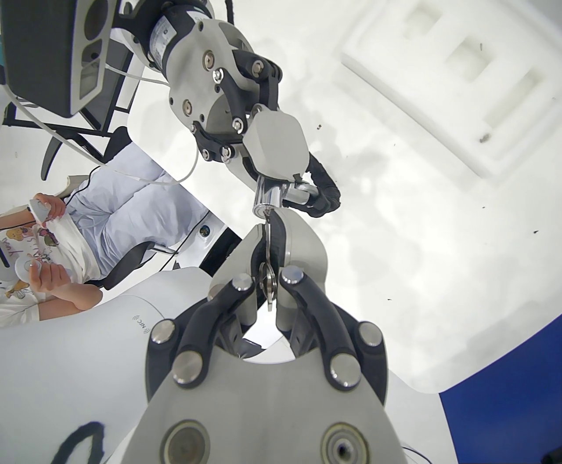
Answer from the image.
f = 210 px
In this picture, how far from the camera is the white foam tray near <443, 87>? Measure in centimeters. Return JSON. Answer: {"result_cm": 28.5}
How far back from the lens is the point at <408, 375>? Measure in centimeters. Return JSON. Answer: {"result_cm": 41.5}
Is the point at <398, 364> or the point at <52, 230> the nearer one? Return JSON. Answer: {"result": "point at <398, 364>"}
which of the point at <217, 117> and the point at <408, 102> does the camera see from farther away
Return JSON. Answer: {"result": "point at <408, 102>"}
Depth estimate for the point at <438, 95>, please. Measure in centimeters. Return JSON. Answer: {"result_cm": 28.9}
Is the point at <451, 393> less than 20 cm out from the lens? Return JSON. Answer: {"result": false}
